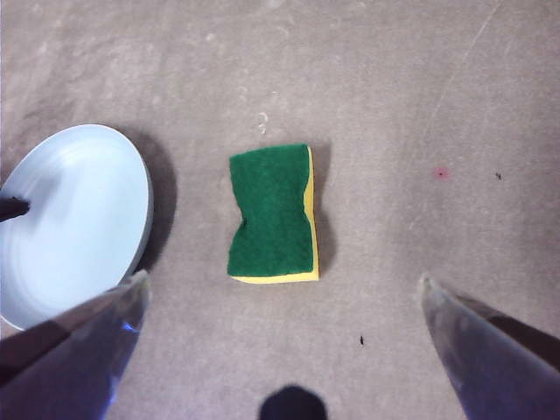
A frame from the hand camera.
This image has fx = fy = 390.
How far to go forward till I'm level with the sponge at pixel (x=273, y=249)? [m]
0.141 m
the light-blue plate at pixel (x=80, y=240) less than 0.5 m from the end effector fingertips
yep
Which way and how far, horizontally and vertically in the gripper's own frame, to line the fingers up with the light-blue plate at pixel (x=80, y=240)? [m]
left: 0.200 m and down: 0.095 m
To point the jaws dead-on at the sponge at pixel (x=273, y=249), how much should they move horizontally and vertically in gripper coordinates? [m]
left: 0.009 m and down: 0.059 m
